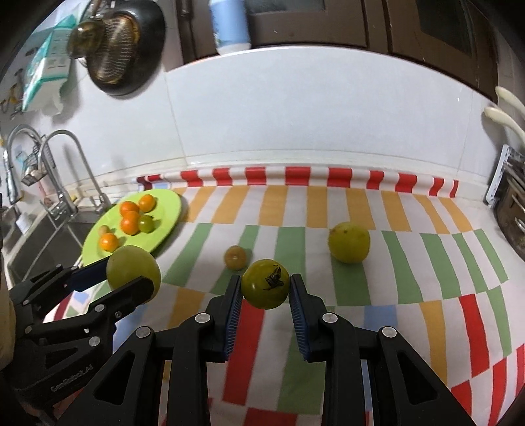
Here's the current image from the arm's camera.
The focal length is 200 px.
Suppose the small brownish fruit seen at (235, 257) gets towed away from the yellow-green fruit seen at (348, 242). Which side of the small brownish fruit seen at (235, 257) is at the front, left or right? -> Left.
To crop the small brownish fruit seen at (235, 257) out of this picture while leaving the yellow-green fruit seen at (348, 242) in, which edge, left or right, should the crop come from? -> Left.
